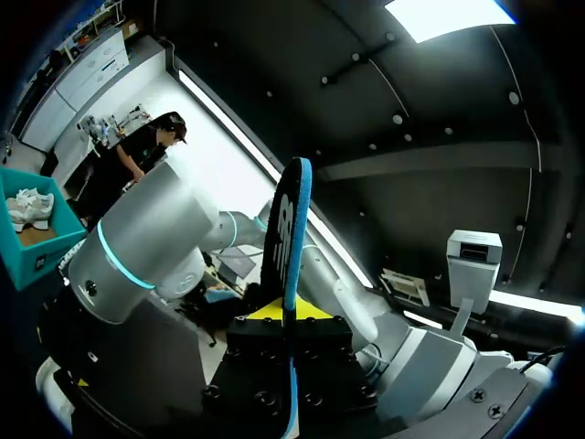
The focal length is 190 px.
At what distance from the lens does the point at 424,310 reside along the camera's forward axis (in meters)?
2.78

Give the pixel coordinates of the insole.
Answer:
(291, 229)

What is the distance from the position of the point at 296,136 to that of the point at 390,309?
15.170 feet

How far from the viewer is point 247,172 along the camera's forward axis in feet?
10.28

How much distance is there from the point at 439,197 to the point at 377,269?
105.37 inches

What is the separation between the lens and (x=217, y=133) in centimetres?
281.2

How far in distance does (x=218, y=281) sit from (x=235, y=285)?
0.56 m

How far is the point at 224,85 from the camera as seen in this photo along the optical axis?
239.7 cm

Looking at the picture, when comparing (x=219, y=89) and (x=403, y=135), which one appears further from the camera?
(x=219, y=89)

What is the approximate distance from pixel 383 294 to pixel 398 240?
177.7 centimetres

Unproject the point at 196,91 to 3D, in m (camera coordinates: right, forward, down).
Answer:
(-1.487, 2.250, -2.108)

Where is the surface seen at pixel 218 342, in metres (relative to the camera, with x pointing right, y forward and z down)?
(-1.016, 2.221, 1.662)

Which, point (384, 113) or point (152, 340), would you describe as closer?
point (152, 340)

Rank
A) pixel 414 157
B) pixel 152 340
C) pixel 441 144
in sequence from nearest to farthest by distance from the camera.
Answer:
pixel 152 340 < pixel 441 144 < pixel 414 157

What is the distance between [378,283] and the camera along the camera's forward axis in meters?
4.33

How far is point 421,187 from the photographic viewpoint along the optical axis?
2147 millimetres

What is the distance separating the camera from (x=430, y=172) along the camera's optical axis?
1.89m

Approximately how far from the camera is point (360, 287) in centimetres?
461.1
